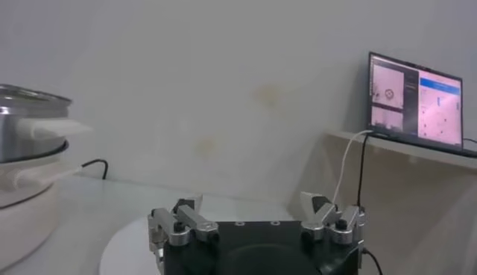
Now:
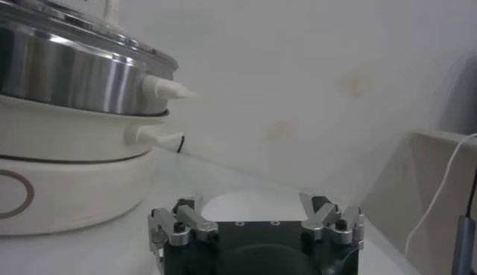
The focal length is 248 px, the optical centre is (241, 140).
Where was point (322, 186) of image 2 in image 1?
[252, 192]
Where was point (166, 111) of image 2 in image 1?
[63, 147]
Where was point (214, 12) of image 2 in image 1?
[124, 36]
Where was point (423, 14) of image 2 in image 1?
[317, 31]
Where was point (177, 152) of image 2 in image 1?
[102, 179]
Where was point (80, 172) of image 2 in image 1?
out of view
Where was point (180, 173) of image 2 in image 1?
[101, 202]
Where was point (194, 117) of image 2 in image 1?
[116, 141]
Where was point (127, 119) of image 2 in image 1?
[0, 166]
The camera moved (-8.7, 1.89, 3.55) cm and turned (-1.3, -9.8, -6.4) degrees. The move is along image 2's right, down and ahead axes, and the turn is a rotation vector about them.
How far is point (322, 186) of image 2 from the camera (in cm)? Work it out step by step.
Same point in image 1: (252, 192)
Lens distortion: small
Corrected for the turn = (252, 192) rotated by (1.3, 9.8, 6.4) degrees = (289, 190)
Disparity in x = 289 − 322 = -33 px
Pixels from centre = 289 − 241 = 48 px
Depth = (focal length × move right − pixels from centre × move ahead) ÷ disparity = (248 × (-8.7) − 48 × 3.55) ÷ (-33) = (-2157.6 − 170.4) ÷ (-33) = -2328 ÷ (-33) = 70.5 cm
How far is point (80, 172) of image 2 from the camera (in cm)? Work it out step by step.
Same point in image 1: out of view, so can't triangulate
Depth ≈ 25.4 cm
